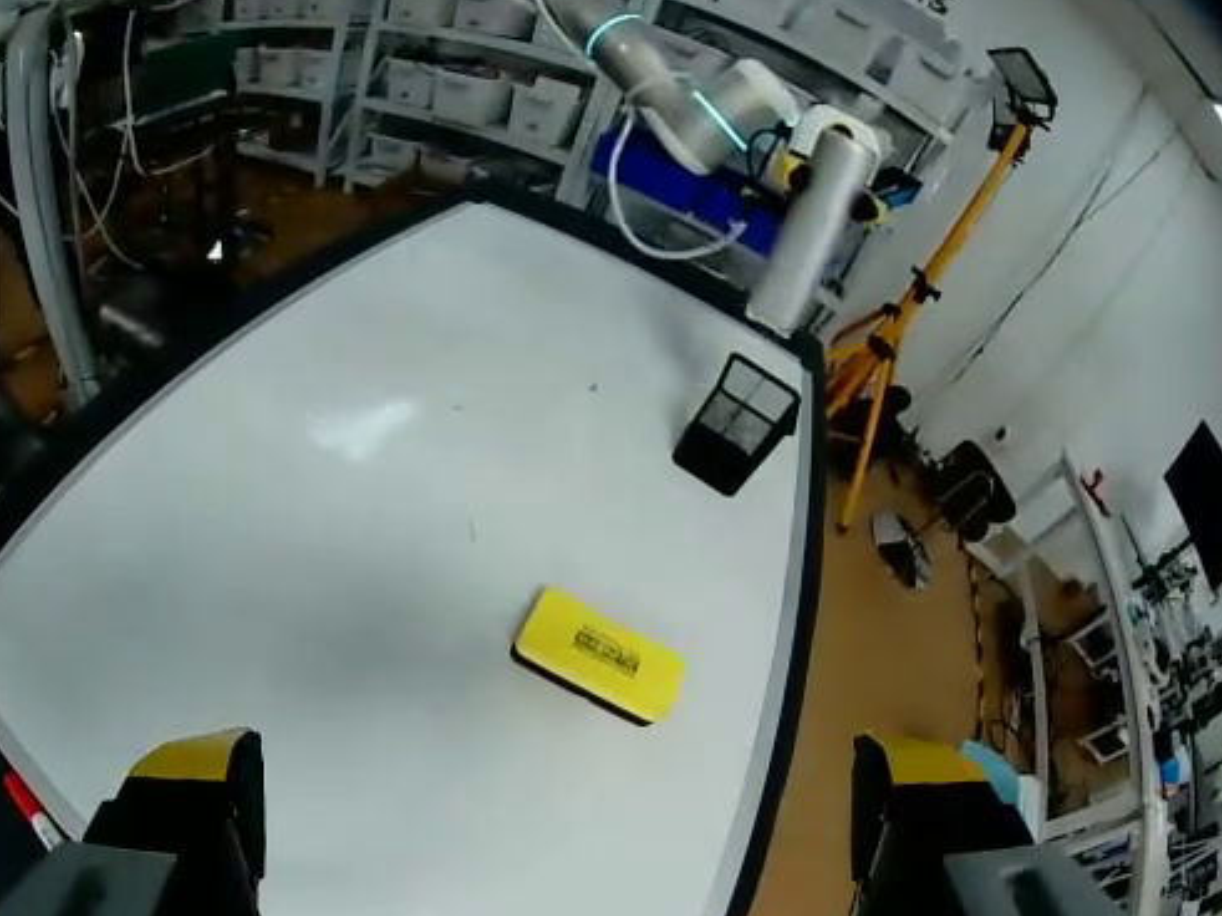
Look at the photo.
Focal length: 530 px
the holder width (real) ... 0.073 m
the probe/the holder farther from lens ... the holder
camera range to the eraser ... 0.322 m
